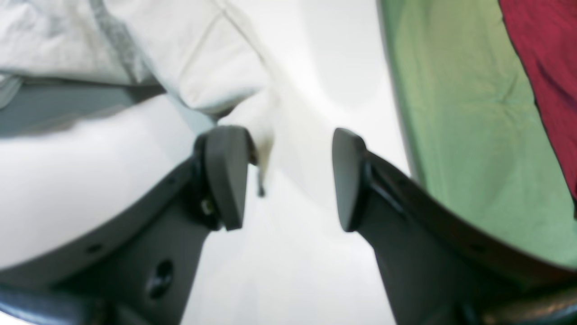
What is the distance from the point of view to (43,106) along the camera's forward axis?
0.697 ft

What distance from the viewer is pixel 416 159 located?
26.8 centimetres

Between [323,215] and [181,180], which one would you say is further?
[323,215]

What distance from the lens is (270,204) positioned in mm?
231

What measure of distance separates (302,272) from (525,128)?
327 mm

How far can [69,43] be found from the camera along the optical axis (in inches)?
7.54

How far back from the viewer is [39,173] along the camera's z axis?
0.661ft

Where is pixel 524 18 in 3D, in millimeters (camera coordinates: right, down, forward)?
(339, -209, 350)

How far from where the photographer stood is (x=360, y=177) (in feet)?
0.277

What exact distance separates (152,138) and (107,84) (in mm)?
67

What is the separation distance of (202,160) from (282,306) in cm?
18.4

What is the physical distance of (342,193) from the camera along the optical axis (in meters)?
0.099

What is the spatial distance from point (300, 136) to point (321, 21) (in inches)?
5.59

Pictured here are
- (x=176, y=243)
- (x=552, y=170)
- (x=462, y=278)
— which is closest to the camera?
(x=462, y=278)

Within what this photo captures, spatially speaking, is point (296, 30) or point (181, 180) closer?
point (181, 180)

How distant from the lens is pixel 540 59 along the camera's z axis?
13.23 inches

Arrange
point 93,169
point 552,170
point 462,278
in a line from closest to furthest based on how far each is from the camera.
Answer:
1. point 462,278
2. point 93,169
3. point 552,170

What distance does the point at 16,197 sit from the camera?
19.5 cm

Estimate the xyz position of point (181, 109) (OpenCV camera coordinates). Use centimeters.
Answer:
(-10.2, -5.1, 23.3)

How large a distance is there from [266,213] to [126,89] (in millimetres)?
173

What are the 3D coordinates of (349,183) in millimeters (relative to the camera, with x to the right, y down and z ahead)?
(23, 8, 93)

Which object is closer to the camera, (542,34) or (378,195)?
(378,195)

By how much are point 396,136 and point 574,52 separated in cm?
33.9
